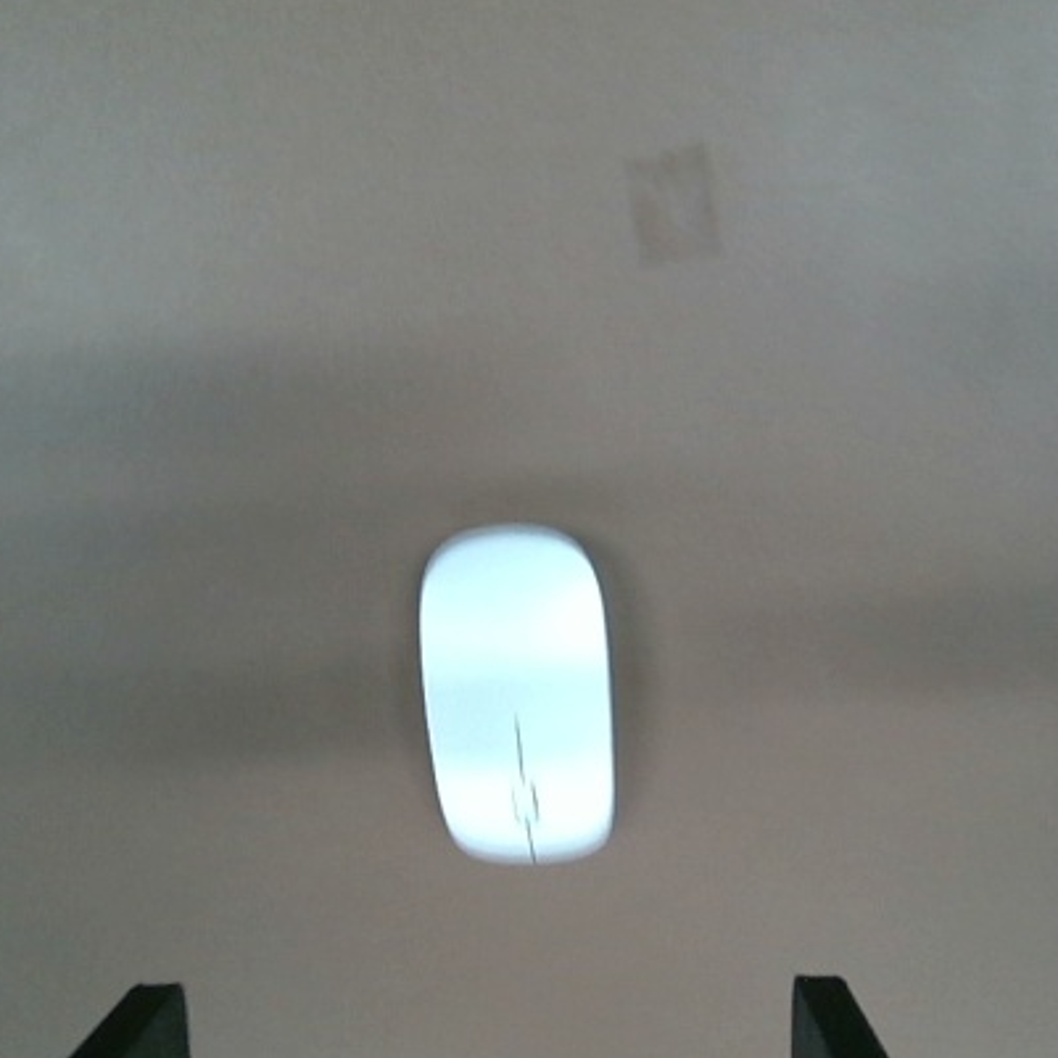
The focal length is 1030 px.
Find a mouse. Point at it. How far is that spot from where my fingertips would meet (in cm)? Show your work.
Where the fingertips would meet: pixel (495, 999), depth ~ 16.4 cm
Mouse: pixel (518, 695), depth ~ 32.3 cm
Ahead = object depth - fingertip depth = 32.3 - 16.4 = 15.9 cm
Right of the fingertips ~ -0.3 cm
Down from the fingertips ~ -3.6 cm
Distance = sqrt(ahead**2 + right**2 + down**2) = sqrt(15.9**2 + (-0.3)**2 + (-3.6)**2) = 16.3 cm
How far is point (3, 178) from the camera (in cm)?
28.8
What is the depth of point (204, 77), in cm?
27.9
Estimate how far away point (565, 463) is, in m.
0.313
